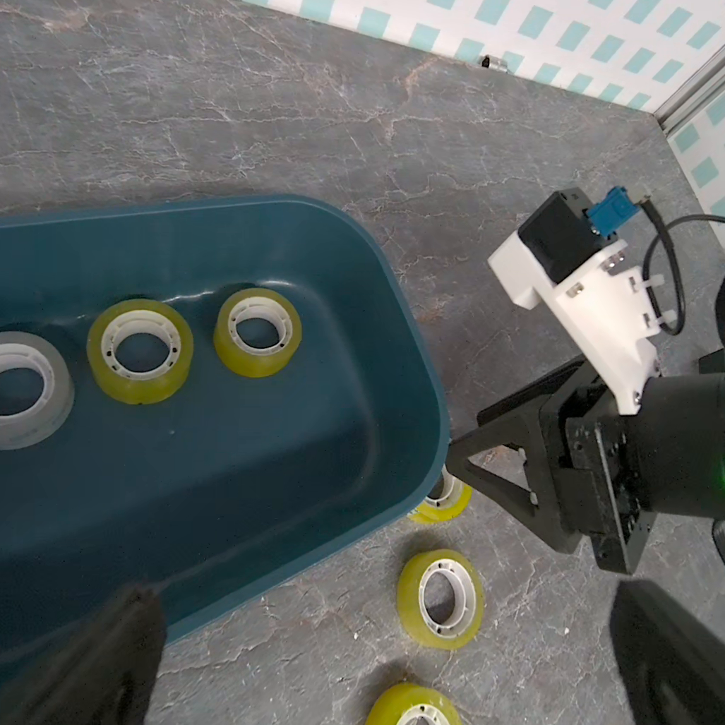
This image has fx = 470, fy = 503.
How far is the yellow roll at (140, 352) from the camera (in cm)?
22.4
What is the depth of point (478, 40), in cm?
52.6
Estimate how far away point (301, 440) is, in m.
0.270
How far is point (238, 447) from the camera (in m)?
0.255
